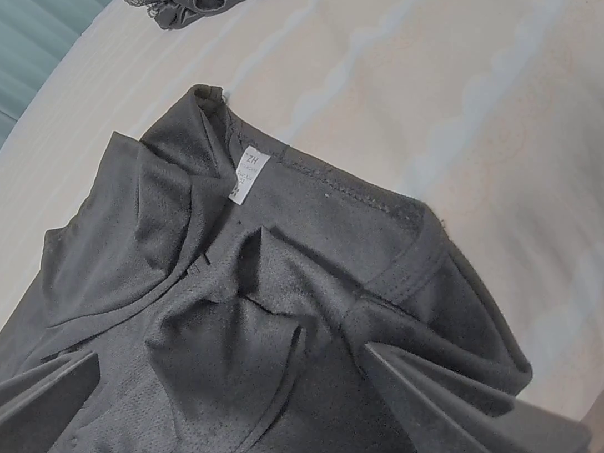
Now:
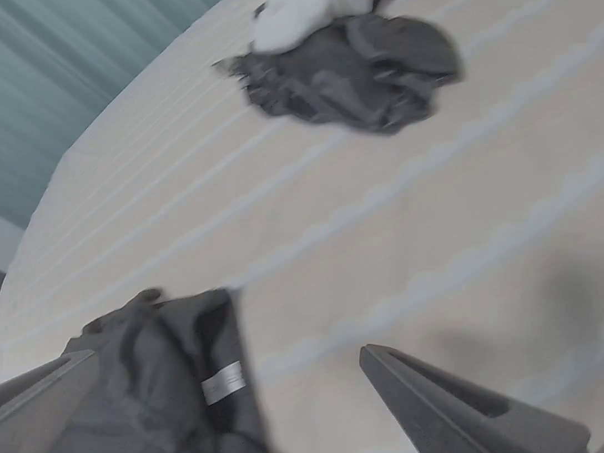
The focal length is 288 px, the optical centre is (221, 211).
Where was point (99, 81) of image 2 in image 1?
[5, 103]
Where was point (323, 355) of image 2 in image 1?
[301, 127]
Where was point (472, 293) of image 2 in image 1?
[412, 23]
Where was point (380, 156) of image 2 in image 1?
out of view
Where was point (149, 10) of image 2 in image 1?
[48, 20]
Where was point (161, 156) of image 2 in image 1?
[81, 111]
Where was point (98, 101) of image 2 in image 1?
[8, 124]
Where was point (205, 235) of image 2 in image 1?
[140, 127]
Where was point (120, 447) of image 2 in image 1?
hidden
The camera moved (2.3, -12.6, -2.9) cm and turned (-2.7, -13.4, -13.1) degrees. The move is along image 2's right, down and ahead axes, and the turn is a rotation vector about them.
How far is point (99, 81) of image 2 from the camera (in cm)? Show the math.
Match in image 1: (5, 103)
Lens distortion: too large to triangulate
Depth by eye ≈ 151.6 cm
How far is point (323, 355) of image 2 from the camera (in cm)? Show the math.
Match in image 1: (301, 127)
Lens distortion: too large to triangulate
Depth by eye ≈ 16.2 cm
